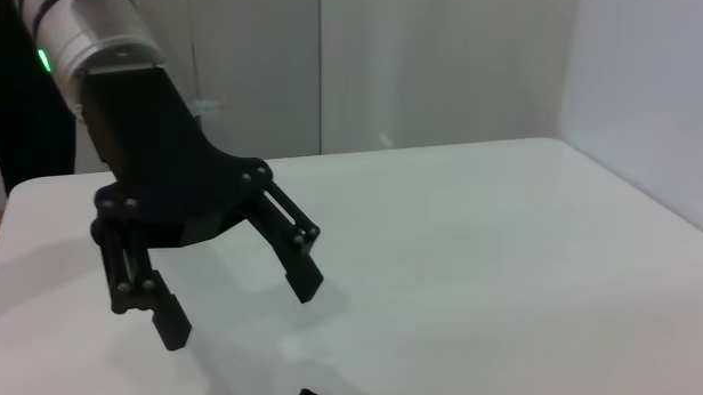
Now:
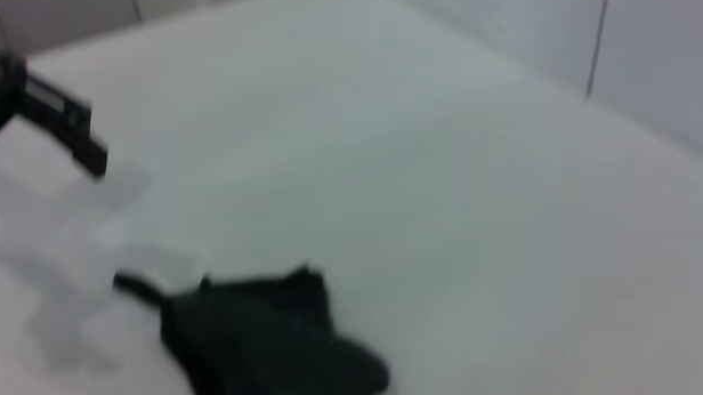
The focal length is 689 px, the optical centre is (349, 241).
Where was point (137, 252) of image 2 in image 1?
[322, 373]
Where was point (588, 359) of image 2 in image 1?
out of view
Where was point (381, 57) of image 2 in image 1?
[593, 225]
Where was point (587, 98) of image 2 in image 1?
out of view
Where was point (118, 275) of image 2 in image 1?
out of view
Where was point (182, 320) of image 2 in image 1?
out of view
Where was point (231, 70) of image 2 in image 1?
[434, 208]
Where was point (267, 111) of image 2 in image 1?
[468, 255]
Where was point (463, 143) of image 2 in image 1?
[688, 336]
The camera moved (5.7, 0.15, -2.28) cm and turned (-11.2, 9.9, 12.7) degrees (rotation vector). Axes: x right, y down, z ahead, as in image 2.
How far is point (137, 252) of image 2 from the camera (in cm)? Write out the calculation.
Match in image 1: (322, 373)
Lens distortion: small
With the camera's turn undone = (322, 373) rotated by (11.2, -9.9, -12.7) degrees = (218, 255)
Shift in x = 218 - 137 = 81 px
Pixels from centre = 218 - 349 = -131 px
Depth = (focal length * move right - pixels from centre * move ahead) / shift = (689 * 5.7 - (-131) * (-2.28)) / 81 = (3927.3 - 298.68) / 81 = 3628.62 / 81 = 44.8 cm
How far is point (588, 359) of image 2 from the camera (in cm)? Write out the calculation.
Match in image 1: out of view, so can't triangulate
Depth ≈ 37.0 cm
